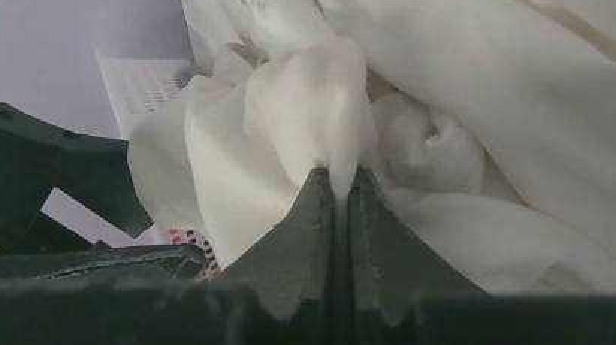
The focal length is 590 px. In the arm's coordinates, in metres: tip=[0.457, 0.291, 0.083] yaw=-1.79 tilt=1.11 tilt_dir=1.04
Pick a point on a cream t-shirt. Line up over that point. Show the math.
Cream t-shirt: at (498, 42)
Going straight down, the gripper lands at: (416, 153)
Offset right in the picture ≈ -0.002 m
Offset up in the picture ≈ 0.027 m
Picture right, in the arm's axes = (cos(yaw), sin(yaw)) = (cos(-1.79), sin(-1.79)) = (-0.217, -0.976)
Picture up, in the arm's axes = (-sin(yaw), cos(yaw)) = (0.976, -0.217)
Move = offset right × picture right + offset up × picture up = -0.002 × (-0.217, -0.976) + 0.027 × (0.976, -0.217) = (0.027, -0.004) m
Target = tip + move = (0.457, 0.291) + (0.027, -0.004) = (0.484, 0.287) m
Distance to move = √(0.027² + (-0.004)²) = 0.027 m
Lined up before the move (within 0.02 m)? 0.027 ≥ 0.02, so no
